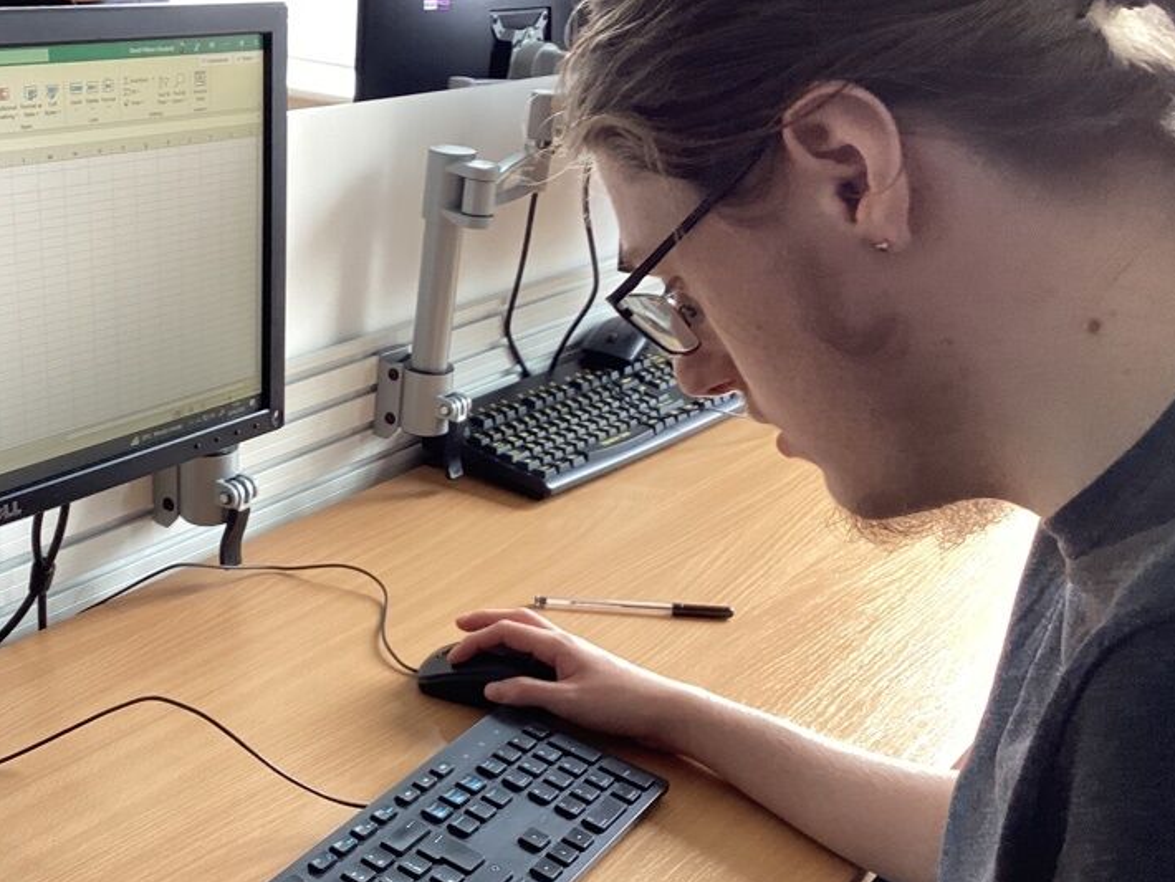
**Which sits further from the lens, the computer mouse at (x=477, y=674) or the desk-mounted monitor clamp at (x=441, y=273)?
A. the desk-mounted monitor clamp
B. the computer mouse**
A. the desk-mounted monitor clamp

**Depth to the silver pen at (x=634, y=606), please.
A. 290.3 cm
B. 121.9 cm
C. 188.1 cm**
C. 188.1 cm

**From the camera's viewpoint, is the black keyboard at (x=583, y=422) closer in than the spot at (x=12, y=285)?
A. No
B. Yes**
A. No

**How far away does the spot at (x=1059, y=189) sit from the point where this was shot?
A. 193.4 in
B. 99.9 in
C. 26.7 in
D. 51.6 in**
D. 51.6 in

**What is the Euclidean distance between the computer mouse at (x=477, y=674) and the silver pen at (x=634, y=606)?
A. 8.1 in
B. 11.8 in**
A. 8.1 in

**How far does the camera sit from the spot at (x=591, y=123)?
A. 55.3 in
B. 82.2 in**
A. 55.3 in

